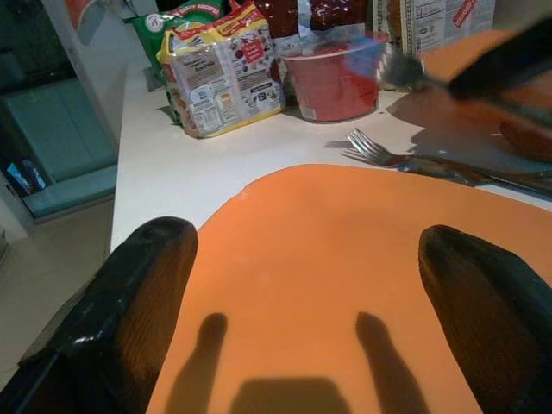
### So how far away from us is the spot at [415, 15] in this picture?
About 41.6 cm

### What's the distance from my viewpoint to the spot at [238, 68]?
About 45.2 cm

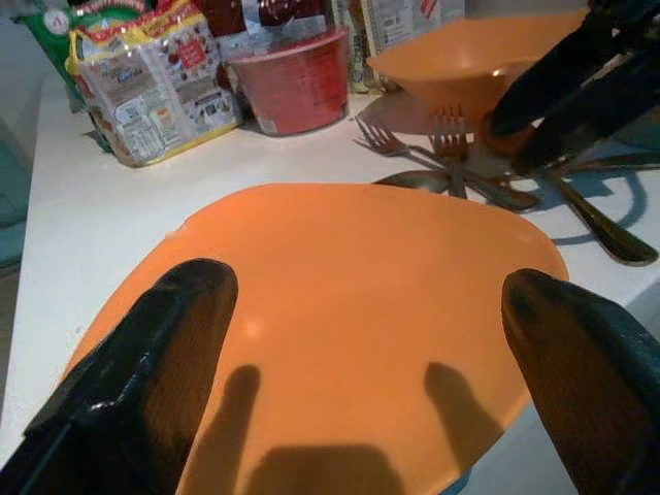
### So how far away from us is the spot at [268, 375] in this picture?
About 17.4 cm

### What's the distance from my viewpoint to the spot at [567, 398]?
About 7.6 cm

